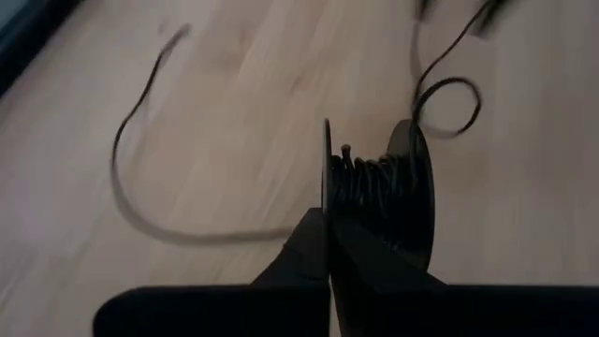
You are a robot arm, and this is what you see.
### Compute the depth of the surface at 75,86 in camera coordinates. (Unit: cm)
Roughly 22.5 cm from the viewpoint.

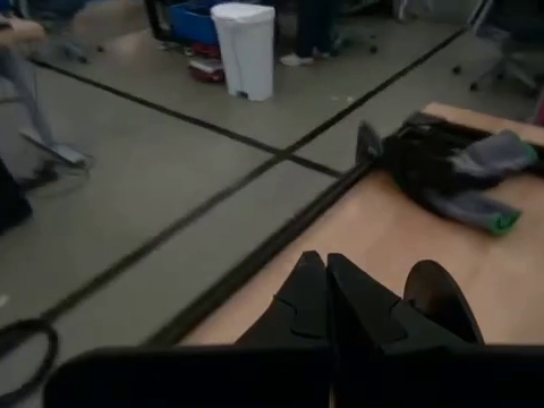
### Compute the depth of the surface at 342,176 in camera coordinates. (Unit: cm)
Roughly 57.3 cm from the viewpoint.

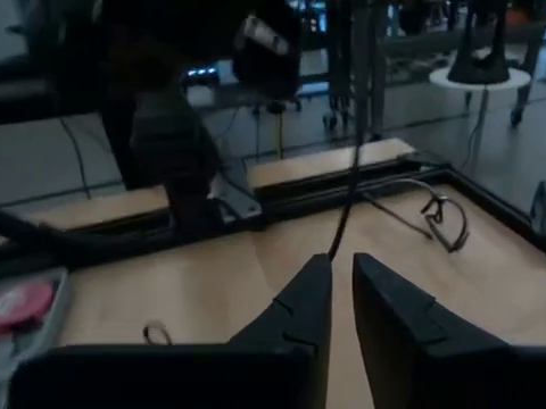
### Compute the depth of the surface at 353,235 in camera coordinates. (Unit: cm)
Roughly 45.6 cm from the viewpoint.

